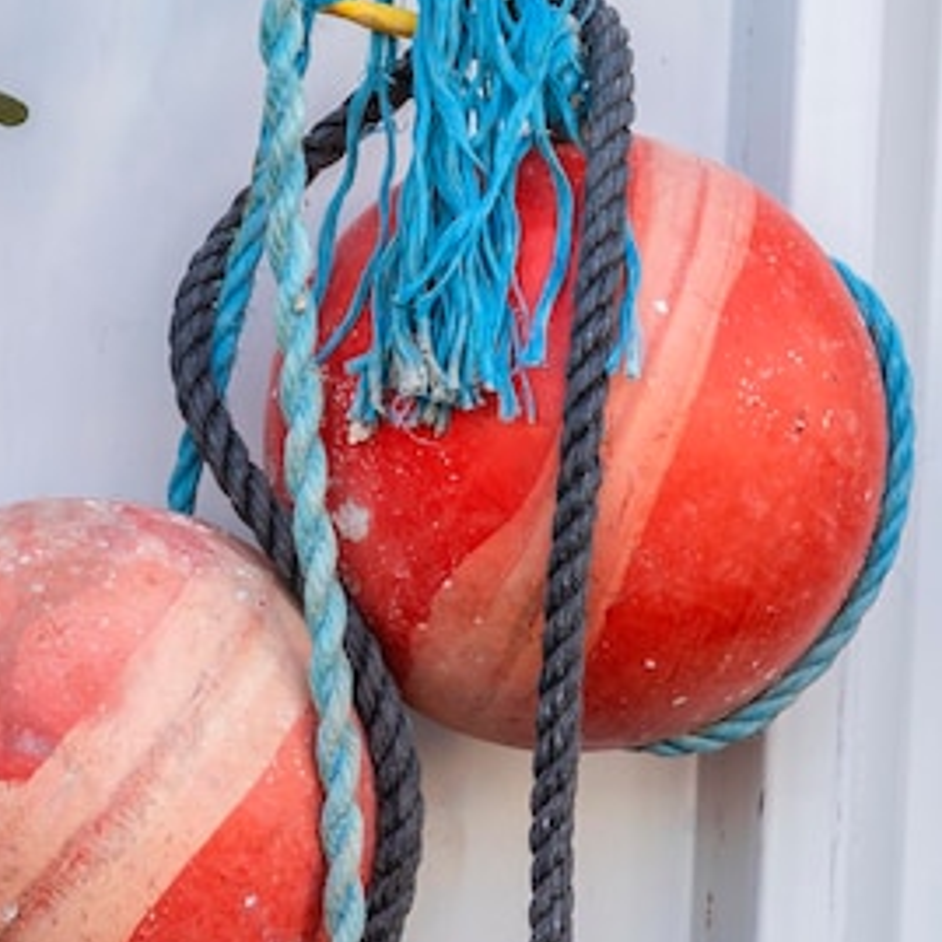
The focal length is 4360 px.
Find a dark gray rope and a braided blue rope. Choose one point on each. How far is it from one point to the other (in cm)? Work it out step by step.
Dark gray rope: at (572, 660), depth ≈ 145.9 cm
Braided blue rope: at (870, 562), depth ≈ 155.9 cm
Gap across the image ≈ 11.9 cm
Depth gap = 155.9 - 145.9 = 10.0 cm
Straight-line distance = sqrt(gap across the image^2 + depth gap^2) = sqrt(11.9^2 + 10.0^2) = 15.5 cm
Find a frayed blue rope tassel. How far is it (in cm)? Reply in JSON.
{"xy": [471, 43], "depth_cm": 150.5}
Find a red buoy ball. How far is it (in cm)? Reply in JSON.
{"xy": [61, 807], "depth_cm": 141.9}
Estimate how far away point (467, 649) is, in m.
1.491
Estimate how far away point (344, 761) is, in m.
1.445
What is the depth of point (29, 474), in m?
1.620
